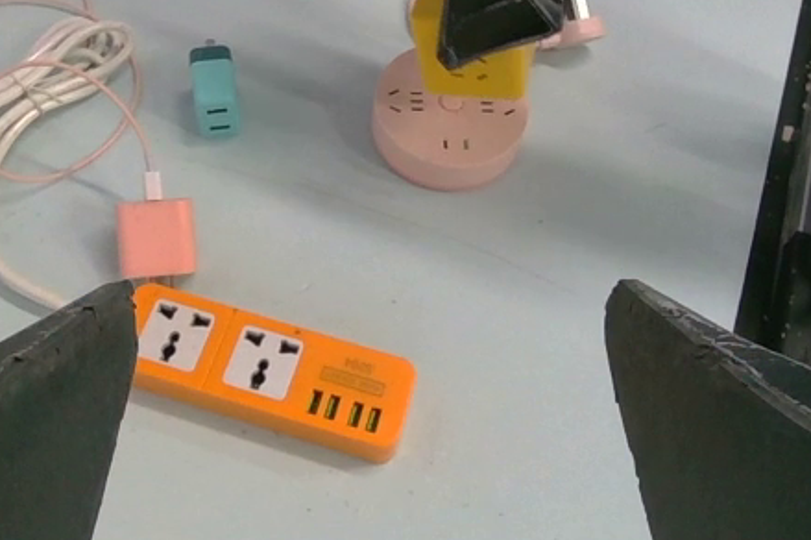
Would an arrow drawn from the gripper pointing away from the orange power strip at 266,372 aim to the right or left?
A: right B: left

A

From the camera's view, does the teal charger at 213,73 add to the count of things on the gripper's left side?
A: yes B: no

A

